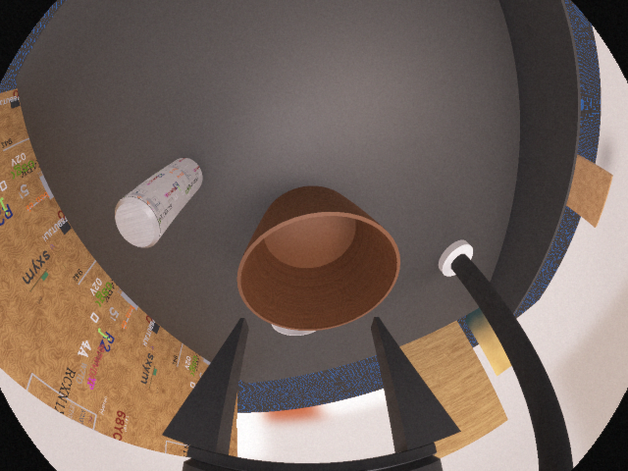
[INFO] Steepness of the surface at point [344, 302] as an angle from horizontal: 81°
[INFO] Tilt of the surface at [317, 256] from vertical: 90°
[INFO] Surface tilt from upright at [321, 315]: 8°
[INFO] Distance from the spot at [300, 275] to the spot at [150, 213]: 25.4 centimetres
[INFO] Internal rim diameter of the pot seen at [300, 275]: 17.9 centimetres
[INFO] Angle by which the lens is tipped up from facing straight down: 35°
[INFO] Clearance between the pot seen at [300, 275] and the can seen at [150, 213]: 8.1 centimetres
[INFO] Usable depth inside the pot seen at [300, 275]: 11.1 centimetres
